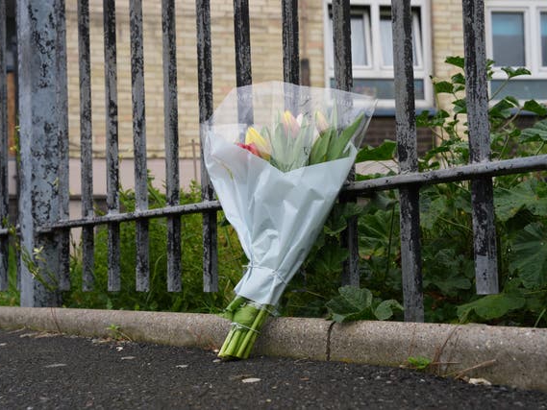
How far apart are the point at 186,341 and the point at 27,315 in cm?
121

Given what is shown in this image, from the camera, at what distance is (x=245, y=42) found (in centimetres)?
249

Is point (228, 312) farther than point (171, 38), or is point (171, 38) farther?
point (171, 38)

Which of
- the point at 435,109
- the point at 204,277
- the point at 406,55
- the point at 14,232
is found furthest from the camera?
the point at 435,109

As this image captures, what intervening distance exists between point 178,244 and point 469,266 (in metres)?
1.03

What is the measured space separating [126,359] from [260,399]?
78 centimetres

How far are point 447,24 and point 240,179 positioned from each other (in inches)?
342

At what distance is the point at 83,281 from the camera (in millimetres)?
3331

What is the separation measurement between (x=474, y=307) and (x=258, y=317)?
572 millimetres

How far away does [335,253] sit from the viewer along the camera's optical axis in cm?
221

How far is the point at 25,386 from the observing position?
2086 mm

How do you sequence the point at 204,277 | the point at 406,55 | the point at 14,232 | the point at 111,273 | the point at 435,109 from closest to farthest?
the point at 406,55, the point at 204,277, the point at 111,273, the point at 14,232, the point at 435,109

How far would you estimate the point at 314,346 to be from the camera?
2.04 metres

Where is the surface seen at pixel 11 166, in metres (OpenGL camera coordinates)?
(-3.14, 0.46, -9.34)

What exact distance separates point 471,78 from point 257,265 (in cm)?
75

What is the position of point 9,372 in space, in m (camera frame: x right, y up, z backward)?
(-0.79, -0.50, -2.33)

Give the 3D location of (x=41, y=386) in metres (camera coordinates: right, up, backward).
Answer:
(-0.61, -0.48, -2.06)

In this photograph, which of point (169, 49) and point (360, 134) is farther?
point (169, 49)

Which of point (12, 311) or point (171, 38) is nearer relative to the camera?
point (171, 38)

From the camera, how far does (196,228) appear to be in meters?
3.37

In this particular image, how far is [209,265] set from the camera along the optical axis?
2554mm

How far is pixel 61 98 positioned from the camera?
361 centimetres

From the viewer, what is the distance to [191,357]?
2261mm
